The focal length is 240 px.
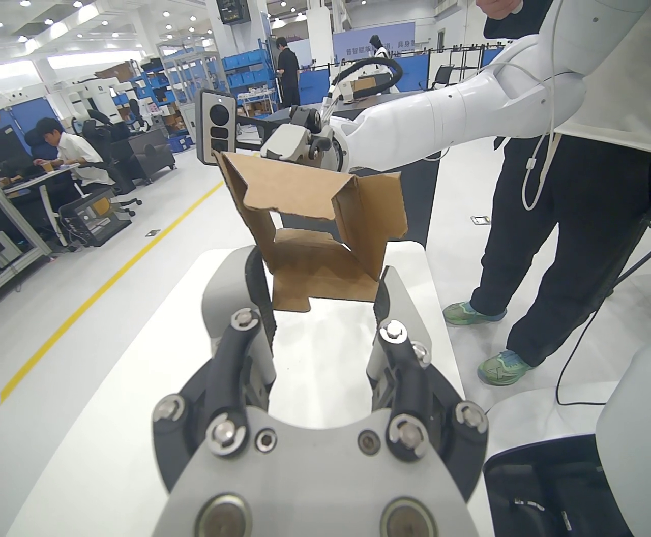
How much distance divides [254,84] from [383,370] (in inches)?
282.07

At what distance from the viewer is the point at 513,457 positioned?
536mm

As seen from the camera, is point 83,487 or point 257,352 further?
point 83,487

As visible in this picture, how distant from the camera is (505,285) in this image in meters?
0.94

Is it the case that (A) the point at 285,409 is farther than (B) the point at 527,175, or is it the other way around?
(B) the point at 527,175

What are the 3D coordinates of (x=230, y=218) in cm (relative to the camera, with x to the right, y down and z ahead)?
(-85.2, -52.0, 235.6)

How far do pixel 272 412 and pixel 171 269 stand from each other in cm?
184.0

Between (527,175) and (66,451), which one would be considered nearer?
(66,451)

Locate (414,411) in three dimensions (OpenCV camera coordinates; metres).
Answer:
(0.025, 0.036, 0.062)

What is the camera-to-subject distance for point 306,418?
13.00 inches

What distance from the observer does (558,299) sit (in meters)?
0.68

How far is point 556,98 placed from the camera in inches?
11.20

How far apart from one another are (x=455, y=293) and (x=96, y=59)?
7.59 m

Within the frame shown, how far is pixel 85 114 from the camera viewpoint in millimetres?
2945

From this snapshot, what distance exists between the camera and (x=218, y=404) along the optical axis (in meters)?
0.06

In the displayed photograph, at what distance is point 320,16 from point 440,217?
6.06 m

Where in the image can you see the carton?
[315, 224]

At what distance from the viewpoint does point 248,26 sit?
192.72 inches
